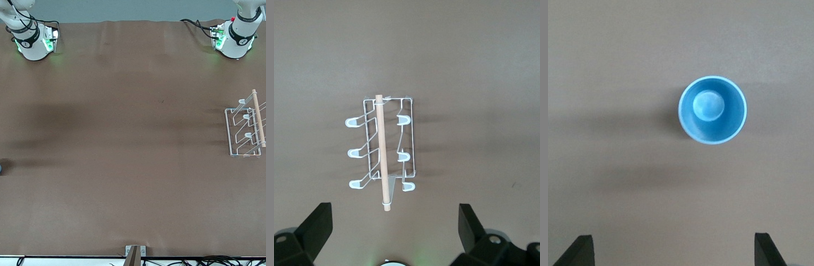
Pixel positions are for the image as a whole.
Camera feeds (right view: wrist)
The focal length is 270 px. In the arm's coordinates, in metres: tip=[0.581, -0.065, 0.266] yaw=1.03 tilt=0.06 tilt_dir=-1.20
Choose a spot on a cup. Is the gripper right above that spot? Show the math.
Cup: at (714, 108)
Spot straight below the gripper: (689, 150)
Offset right in the picture ≈ 0.039 m
Offset up in the picture ≈ 0.064 m
Picture right, in the arm's axes = (cos(yaw), sin(yaw)) = (cos(1.03), sin(1.03)) = (0.515, 0.857)
Picture up, in the arm's axes = (-sin(yaw), cos(yaw)) = (-0.857, 0.515)
Move = offset right × picture right + offset up × picture up = 0.039 × (0.515, 0.857) + 0.064 × (-0.857, 0.515) = (-0.035, 0.066) m
New position = tip + move = (0.581, -0.065) + (-0.035, 0.066) = (0.546, 0.001) m
Length of the move = √((-0.035)² + 0.066²) = 0.075 m
Lined up (within 0.02 m)? 0.075 ≥ 0.02, so no
